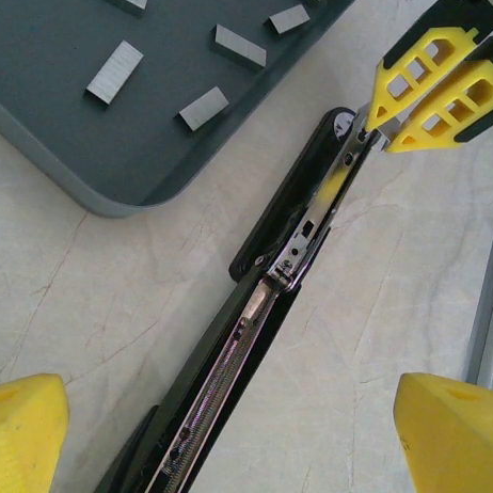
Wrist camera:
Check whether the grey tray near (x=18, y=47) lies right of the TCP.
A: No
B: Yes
A
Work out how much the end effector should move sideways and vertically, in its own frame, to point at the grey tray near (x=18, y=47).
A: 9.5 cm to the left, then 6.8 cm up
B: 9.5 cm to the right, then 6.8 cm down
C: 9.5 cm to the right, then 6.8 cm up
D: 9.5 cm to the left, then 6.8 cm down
A
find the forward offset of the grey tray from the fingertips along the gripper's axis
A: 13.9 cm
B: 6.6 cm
A
